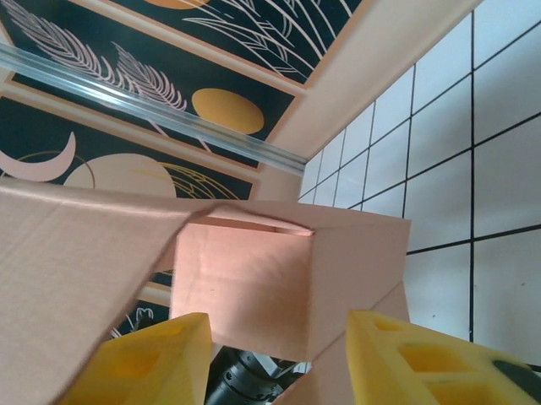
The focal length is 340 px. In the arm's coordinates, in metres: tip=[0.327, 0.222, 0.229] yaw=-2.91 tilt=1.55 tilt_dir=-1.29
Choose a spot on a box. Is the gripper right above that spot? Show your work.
Box: at (254, 278)
Spot straight below the gripper: right of the image
Error right in the image ≈ -0.002 m
Error up in the image ≈ 0.019 m
Image right, in the arm's axes = (cos(yaw), sin(yaw)) = (cos(-2.91), sin(-2.91)) = (-0.973, -0.230)
Image up, in the arm's axes = (-sin(yaw), cos(yaw)) = (0.230, -0.973)
Move = error right · image right + error up · image up = -0.002 · (-0.973, -0.230) + 0.019 · (0.230, -0.973) = (0.006, -0.018) m
Goal = tip + move = (0.327, 0.222) + (0.006, -0.018) = (0.333, 0.204) m
Distance to move = √(0.006² + (-0.018)²) = 0.019 m
Lined up (within 0.02 m)? 0.019 < 0.02, so yes
